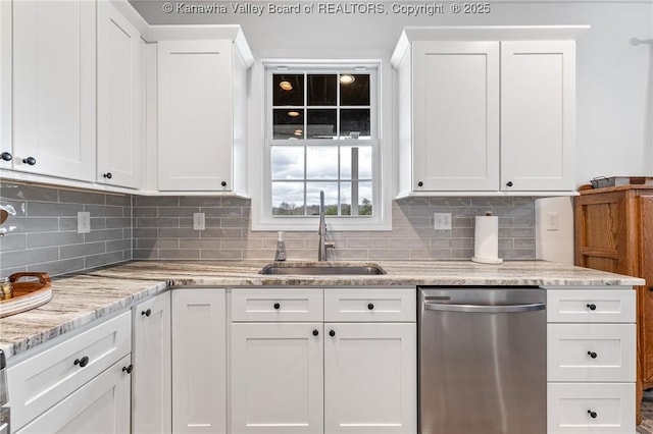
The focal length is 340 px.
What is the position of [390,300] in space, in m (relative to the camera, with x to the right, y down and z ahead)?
(0.32, 0.41, 1.71)

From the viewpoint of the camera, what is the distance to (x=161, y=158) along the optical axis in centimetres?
202

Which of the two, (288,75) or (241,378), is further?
(288,75)

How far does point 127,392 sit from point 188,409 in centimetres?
46

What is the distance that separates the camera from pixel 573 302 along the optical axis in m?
1.67

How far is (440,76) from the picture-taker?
201 centimetres

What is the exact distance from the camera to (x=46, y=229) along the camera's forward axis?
1675 millimetres

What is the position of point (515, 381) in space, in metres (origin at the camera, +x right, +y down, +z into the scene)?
(0.92, 0.80, 1.67)

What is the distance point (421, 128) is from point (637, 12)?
1907 millimetres

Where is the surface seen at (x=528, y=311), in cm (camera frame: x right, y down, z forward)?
(97, 45, 165)

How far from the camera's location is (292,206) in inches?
99.0

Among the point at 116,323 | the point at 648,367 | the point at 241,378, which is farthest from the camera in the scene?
the point at 648,367

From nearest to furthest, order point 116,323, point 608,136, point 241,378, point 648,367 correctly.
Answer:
point 116,323 < point 241,378 < point 648,367 < point 608,136

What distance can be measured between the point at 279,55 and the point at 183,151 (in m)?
0.98

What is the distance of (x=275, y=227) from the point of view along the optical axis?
95.2 inches

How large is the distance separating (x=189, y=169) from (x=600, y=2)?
303 cm

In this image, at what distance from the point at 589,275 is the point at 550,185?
1.81 feet

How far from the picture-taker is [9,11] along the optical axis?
114 cm

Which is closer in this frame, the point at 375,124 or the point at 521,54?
the point at 521,54

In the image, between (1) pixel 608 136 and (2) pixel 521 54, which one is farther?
(1) pixel 608 136

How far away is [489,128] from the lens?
2.01m

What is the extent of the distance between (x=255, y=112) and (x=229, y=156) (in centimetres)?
55

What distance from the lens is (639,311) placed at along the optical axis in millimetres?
2020
